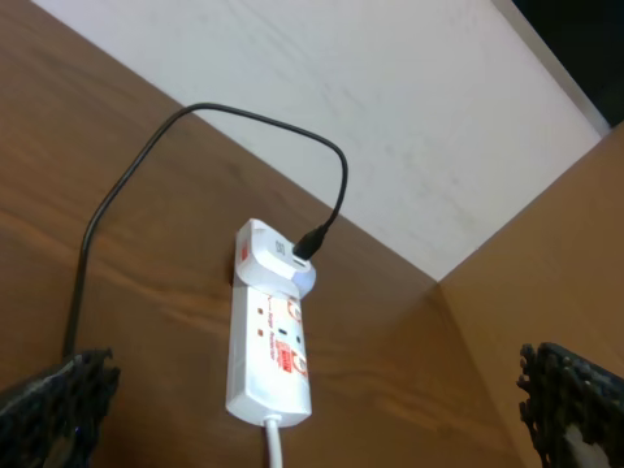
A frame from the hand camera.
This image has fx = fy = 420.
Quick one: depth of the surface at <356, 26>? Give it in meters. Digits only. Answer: 0.53
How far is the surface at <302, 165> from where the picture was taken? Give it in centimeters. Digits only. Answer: 64
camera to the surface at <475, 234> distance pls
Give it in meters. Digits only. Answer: 0.75
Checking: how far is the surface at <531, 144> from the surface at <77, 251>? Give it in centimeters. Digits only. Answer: 65
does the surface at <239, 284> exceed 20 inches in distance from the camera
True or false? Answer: false
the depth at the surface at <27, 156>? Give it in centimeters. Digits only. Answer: 32
